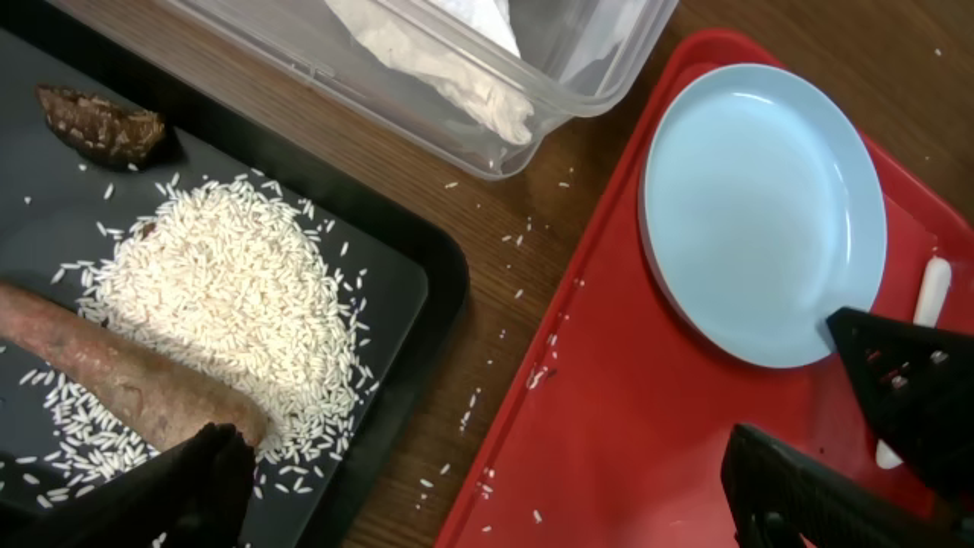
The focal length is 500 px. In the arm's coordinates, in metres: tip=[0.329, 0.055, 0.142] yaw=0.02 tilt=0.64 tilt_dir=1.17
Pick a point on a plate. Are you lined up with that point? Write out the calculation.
Plate: pixel (763, 213)
Spot straight below the gripper: (395, 381)
Offset right in the picture ≈ 0.230 m
Offset up in the picture ≈ 0.101 m
Picture right, in the arm's axes = (cos(yaw), sin(yaw)) = (cos(0.02), sin(0.02)) = (1.000, 0.020)
Picture up, in the arm's axes = (-sin(yaw), cos(yaw)) = (-0.020, 1.000)
Move = offset right × picture right + offset up × picture up = 0.230 × (1.000, 0.020) + 0.101 × (-0.020, 1.000) = (0.228, 0.106) m
Target = tip + move = (0.329, 0.055) + (0.228, 0.106) = (0.557, 0.161) m
Distance to move = √(0.228² + 0.106²) = 0.251 m
Lined up (within 0.02 m)? 0.251 ≥ 0.02, so no
